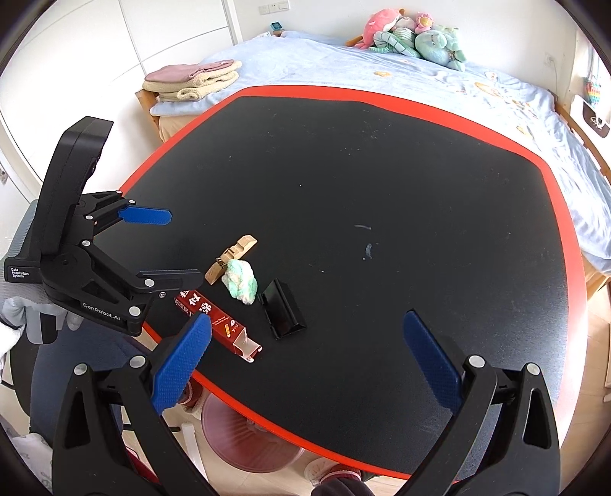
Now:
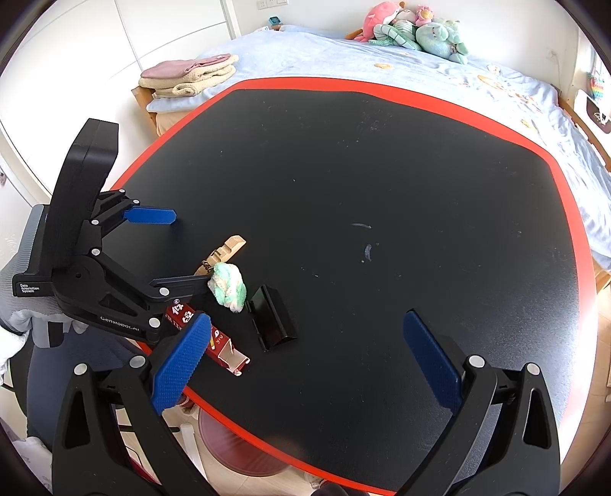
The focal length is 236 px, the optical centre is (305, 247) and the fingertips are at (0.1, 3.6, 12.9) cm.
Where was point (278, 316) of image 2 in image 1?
[290, 306]
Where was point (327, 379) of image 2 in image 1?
[334, 365]
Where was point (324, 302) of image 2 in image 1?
[331, 295]
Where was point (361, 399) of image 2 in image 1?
[366, 385]
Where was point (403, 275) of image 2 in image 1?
[401, 270]
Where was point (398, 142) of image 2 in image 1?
[396, 150]
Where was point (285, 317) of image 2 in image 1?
[295, 308]
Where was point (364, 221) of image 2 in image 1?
[366, 223]
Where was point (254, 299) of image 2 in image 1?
[266, 292]
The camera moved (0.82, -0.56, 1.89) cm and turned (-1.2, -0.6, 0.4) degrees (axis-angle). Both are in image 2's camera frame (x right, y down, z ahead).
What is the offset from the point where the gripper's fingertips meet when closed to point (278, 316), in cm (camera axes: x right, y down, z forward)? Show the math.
In image 1: (290, 306)
Lens distortion: small
Corrected for the turn = (290, 306) rotated by (1.2, 0.6, -0.4) degrees = (293, 301)
Shift in x = 293 - 278 = 15 px
Pixels from centre = 293 - 305 = -12 px
Depth = (focal length × move right - pixels from centre × move ahead) / shift = (236 × 0.82 - (-12) × 1.89) / 15 = (193.52 - (-22.68)) / 15 = 216.2 / 15 = 14.4 cm
Right of the camera ≈ -1.7 cm
Down from the camera ≈ 4.4 cm
From the fingertips = (right, down, depth) - fingertips = (-1.7, 4.4, 14.4) - (0.1, 3.6, 12.9) = (-1.8, 0.8, 1.5) cm
Between the fingers? maybe
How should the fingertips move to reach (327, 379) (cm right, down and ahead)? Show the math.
In image 1: (334, 365)
Lens distortion: too large to triangulate
Estimated depth ≈ 13.3 cm
Right of the camera ≈ 1.4 cm
Down from the camera ≈ 8.5 cm
From the fingertips = (right, down, depth) - fingertips = (1.4, 8.5, 13.3) - (0.1, 3.6, 12.9) = (1.3, 4.9, 0.4) cm
Between the fingers? no
